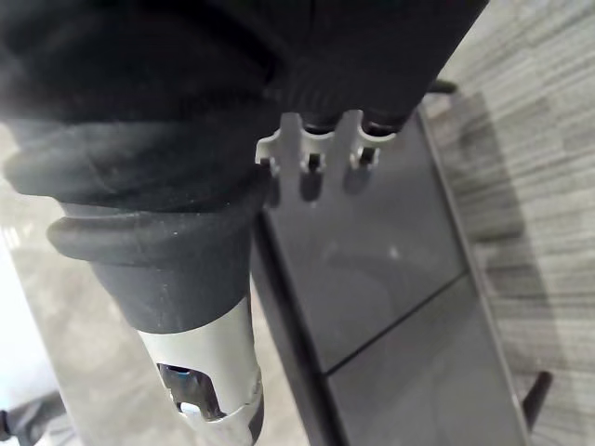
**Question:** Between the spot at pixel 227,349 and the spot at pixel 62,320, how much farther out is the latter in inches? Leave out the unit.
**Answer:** 4.5

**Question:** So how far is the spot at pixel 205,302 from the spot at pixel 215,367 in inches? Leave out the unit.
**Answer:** 0.8

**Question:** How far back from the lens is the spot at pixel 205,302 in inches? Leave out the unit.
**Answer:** 2.5

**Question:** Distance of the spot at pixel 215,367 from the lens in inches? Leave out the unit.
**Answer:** 2.8

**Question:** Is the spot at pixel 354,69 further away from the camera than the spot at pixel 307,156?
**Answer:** No.

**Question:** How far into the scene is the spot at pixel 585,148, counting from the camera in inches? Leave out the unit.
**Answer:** 17.9

